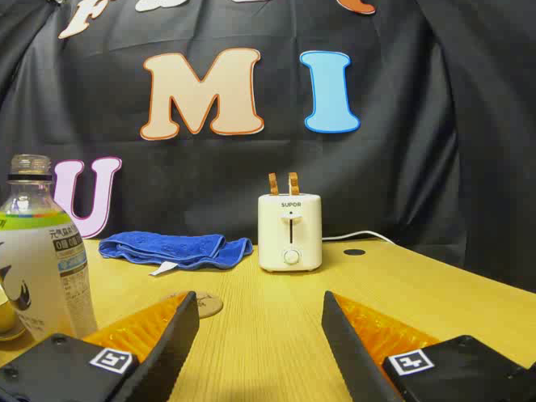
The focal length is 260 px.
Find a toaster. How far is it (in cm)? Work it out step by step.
Pixel: (290, 232)
Edges: (257, 223), (321, 221)
Apparent size = sqrt((321 - 257)^2 + (223 - 221)^2) = 64 px
True size: about 12.5 cm
Depth = focal length * true size / apparent size = 260 * 12.5 / 64 = 50.8 cm
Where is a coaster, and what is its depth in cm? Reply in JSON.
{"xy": [210, 304], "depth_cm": 32.7}
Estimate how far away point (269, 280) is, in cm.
44.5
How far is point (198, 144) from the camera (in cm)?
71.7
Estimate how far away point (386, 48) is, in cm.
72.2
